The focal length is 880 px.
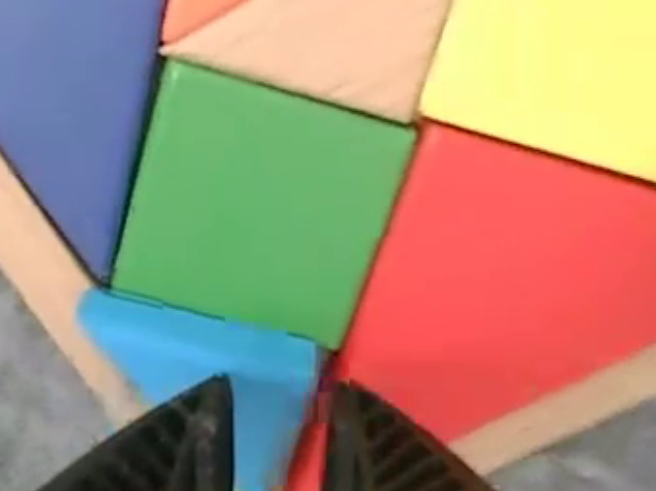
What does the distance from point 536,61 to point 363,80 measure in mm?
24

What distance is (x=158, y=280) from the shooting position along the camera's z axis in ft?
0.432

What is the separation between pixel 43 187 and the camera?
0.124 m

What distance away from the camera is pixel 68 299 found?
0.428 feet

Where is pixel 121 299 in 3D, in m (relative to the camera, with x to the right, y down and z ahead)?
(-0.031, 0.008, 0.131)

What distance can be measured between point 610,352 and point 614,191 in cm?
2.8

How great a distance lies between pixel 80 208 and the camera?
4.95 inches

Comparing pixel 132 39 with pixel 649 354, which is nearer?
pixel 132 39

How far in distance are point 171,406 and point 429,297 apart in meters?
0.046

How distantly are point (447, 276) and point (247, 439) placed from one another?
1.61 inches

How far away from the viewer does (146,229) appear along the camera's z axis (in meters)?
0.128

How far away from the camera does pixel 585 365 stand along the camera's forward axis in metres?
0.146

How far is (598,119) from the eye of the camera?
0.130 meters

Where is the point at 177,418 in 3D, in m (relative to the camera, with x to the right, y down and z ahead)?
(-0.019, 0.022, 0.112)

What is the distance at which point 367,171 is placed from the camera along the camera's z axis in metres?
0.128

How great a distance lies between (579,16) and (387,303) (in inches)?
1.94

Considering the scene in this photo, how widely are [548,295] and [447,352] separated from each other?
18 mm

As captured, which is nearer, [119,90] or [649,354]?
[119,90]

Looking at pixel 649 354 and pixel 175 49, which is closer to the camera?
pixel 175 49

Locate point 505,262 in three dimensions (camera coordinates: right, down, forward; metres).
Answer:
(0.027, 0.003, 0.137)

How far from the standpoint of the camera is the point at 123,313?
130 millimetres
